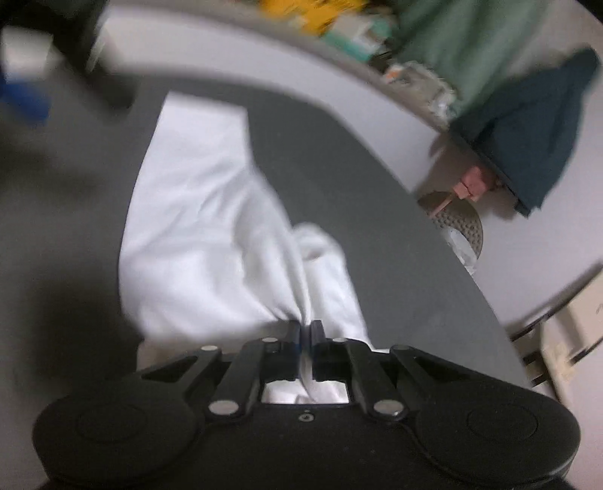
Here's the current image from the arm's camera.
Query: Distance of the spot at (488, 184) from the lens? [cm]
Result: Its depth is about 105.3 centimeters.
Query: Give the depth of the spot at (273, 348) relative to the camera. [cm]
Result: The camera is 9.9 centimeters from the spot at (273, 348).
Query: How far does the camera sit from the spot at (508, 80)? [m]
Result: Somewhere near 0.811 meters.
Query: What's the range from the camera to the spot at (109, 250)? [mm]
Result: About 149 millimeters.
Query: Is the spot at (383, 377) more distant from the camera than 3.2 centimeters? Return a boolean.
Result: true
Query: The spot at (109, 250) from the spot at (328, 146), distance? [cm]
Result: Looks like 42.0 centimeters.
